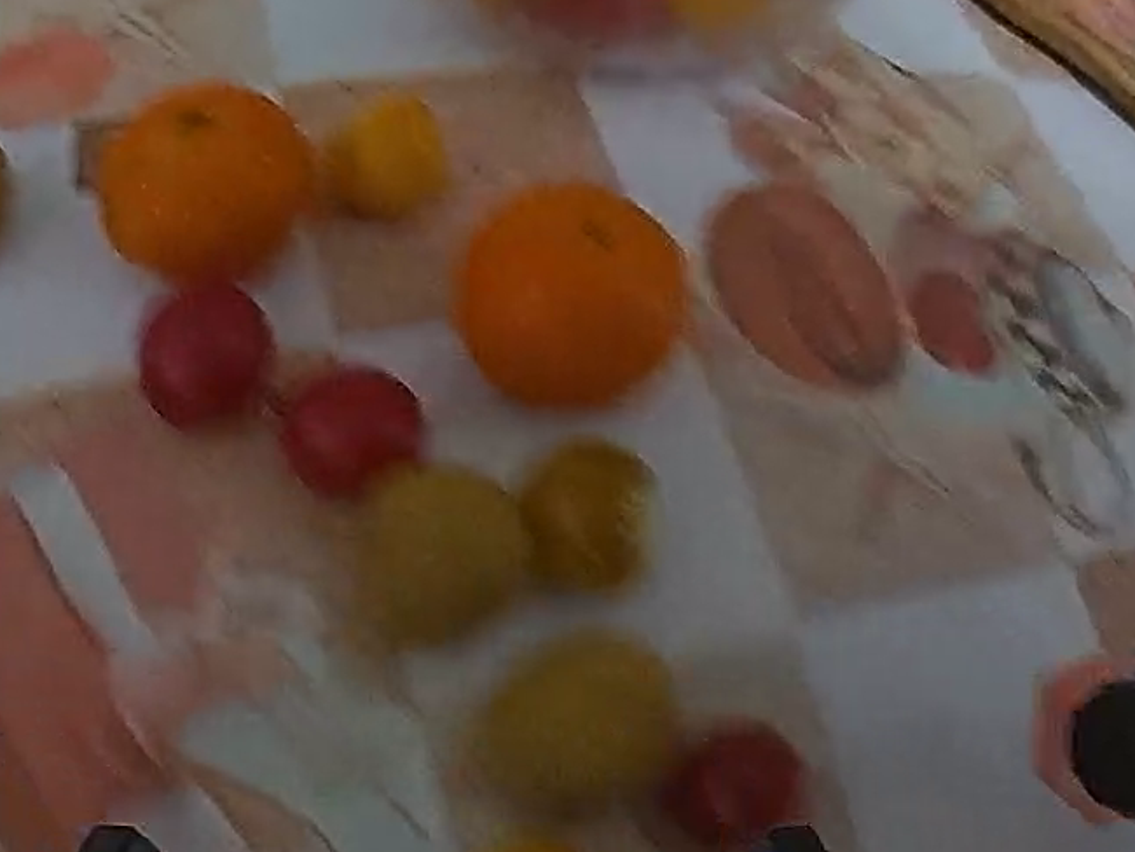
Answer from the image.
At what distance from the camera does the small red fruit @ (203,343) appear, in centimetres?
16.1 centimetres.

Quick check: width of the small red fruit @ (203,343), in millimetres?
22 millimetres.

